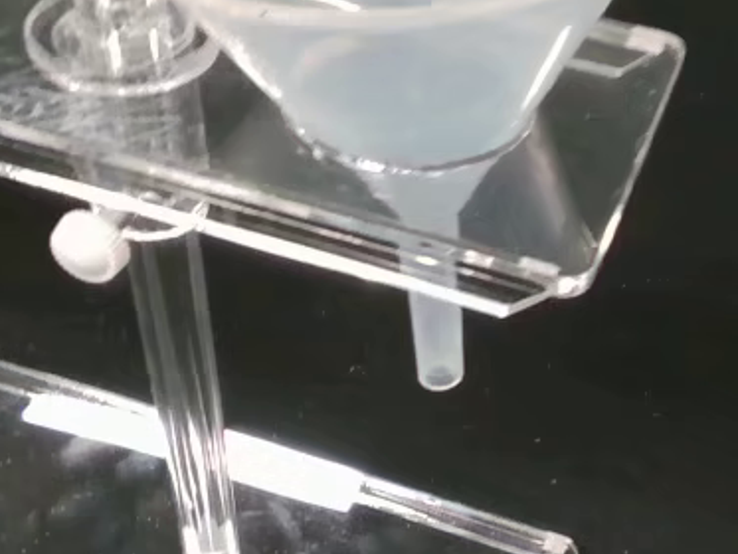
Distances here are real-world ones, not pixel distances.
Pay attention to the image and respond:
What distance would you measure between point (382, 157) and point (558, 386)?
0.773 feet

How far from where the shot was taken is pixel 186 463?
1.016 feet

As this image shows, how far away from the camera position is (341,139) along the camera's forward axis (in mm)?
192

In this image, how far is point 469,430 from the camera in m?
0.399

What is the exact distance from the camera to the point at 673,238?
0.474 metres

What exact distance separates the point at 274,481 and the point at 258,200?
0.654 ft

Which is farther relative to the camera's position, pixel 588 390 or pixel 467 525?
pixel 588 390

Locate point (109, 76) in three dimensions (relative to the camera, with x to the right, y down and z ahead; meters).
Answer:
(-0.045, -0.035, 0.216)

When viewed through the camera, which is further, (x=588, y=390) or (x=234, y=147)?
(x=588, y=390)

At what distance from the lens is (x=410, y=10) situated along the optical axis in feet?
0.518

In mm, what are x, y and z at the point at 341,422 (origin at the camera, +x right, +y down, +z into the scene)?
(-9, 49, 402)

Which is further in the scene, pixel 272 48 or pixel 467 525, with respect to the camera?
pixel 467 525

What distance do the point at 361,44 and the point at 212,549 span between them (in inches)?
8.17

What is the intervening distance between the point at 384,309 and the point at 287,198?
0.822 feet

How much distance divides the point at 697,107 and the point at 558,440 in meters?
0.211

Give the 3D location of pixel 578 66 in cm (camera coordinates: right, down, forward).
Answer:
(3.9, -3.9, 22.4)

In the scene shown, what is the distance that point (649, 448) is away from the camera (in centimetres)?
39.4

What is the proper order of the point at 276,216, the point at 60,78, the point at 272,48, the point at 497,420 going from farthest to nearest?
1. the point at 497,420
2. the point at 60,78
3. the point at 276,216
4. the point at 272,48

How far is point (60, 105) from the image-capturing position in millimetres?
210

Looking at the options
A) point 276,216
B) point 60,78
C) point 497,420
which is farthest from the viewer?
point 497,420

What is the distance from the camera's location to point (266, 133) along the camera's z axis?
20.6cm

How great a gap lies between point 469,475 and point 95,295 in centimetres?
15.6

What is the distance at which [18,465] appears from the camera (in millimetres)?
385
